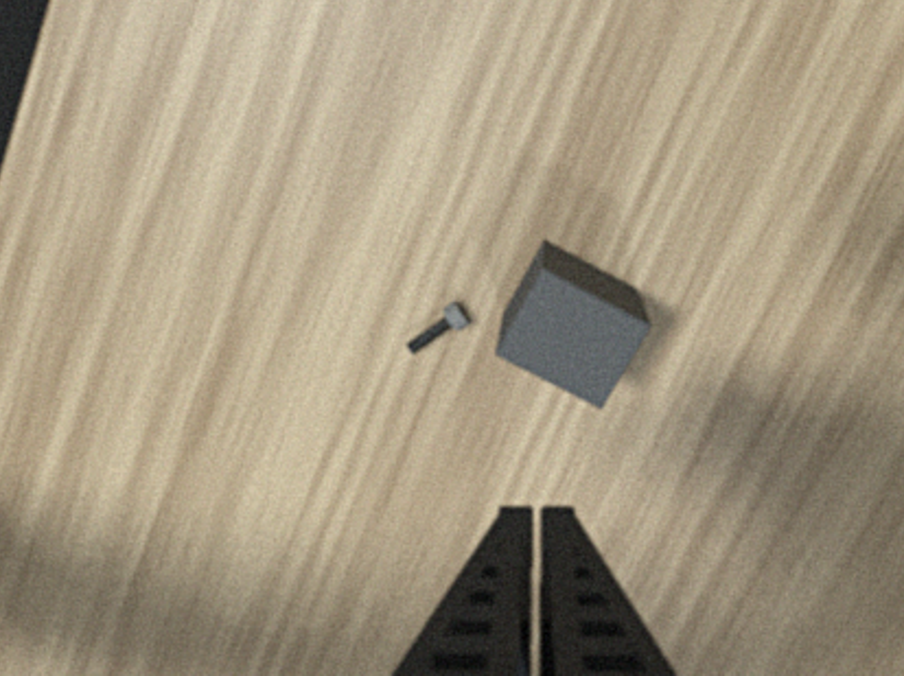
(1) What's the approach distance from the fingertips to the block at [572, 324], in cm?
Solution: Approx. 13.8 centimetres.
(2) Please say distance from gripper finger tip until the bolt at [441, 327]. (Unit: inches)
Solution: It's 7.4 inches.
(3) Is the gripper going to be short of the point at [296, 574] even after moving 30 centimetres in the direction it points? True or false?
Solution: false
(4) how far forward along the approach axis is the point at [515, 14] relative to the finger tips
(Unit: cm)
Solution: About 19.3 centimetres.
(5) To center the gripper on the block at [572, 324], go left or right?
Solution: My answer: right.
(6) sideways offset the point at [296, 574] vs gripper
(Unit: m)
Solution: My estimate is 0.105 metres to the left.
